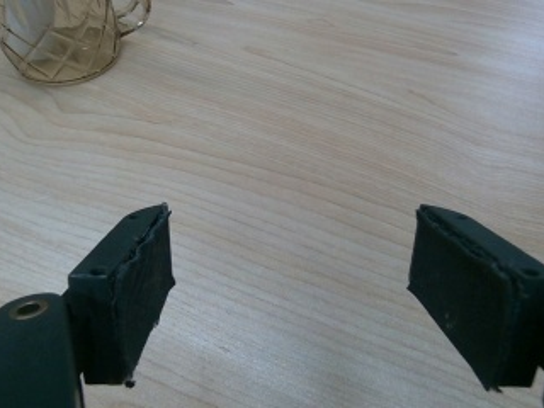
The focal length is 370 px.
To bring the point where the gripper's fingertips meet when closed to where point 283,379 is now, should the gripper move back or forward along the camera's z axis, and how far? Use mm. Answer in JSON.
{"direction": "forward", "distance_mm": 25}

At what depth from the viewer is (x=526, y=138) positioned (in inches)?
8.64

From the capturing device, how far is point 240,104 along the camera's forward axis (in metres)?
0.225

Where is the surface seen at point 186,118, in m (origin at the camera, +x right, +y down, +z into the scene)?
(-0.051, -0.051, 0.216)

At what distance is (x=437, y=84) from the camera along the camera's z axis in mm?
246

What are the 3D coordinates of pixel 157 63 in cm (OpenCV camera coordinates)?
(-7.7, -9.4, 24.5)

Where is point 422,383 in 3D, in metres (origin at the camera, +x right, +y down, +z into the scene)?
(0.056, 0.067, 0.139)

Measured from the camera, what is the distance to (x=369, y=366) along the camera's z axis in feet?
0.465

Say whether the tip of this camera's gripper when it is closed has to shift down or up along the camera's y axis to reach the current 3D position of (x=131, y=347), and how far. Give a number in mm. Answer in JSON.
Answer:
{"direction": "down", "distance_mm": 22}

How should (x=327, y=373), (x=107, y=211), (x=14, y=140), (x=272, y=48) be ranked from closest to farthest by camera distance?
(x=327, y=373) → (x=107, y=211) → (x=14, y=140) → (x=272, y=48)

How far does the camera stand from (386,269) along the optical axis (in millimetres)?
166

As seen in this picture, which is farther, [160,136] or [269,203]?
[160,136]

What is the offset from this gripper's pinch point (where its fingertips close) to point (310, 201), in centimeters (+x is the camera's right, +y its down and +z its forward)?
(1.4, -0.8, 7.2)

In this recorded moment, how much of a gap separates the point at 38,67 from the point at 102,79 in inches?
1.44

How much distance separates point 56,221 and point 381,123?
0.183 metres

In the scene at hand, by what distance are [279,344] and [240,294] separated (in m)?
0.026

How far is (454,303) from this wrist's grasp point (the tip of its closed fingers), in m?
0.049

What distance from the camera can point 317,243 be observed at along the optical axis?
17.1 cm

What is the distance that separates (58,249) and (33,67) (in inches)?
5.00

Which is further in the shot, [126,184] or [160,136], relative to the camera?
[160,136]

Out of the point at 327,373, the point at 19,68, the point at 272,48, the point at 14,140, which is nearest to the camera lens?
the point at 327,373

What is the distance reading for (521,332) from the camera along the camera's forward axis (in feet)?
0.223

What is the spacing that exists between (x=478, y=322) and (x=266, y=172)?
134 mm

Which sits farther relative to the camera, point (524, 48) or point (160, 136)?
point (524, 48)

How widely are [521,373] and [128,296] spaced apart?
0.076 meters

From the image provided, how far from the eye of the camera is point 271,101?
0.749 feet

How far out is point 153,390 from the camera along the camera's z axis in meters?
0.133
